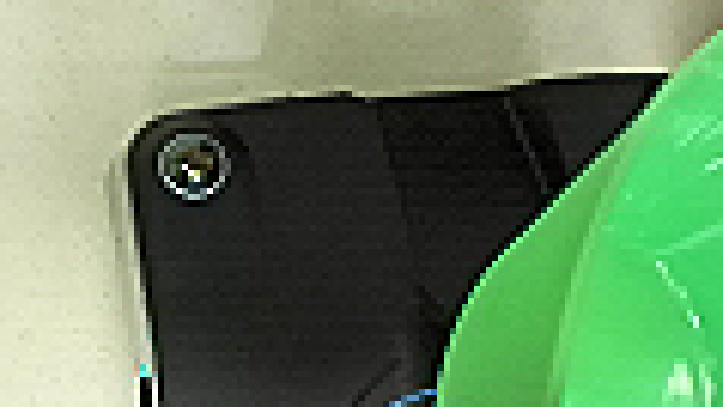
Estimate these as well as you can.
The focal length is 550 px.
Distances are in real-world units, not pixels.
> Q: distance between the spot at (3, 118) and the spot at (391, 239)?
Looks like 54.9 cm.
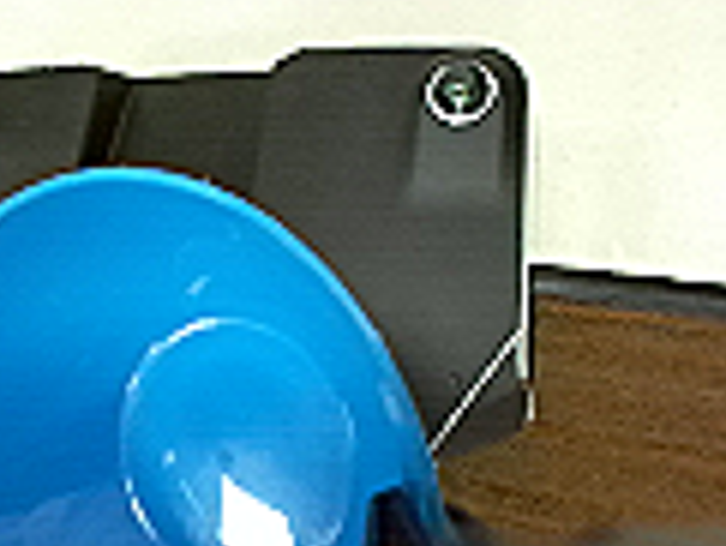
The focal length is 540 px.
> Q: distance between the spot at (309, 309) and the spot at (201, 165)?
Looks like 41.2 cm.
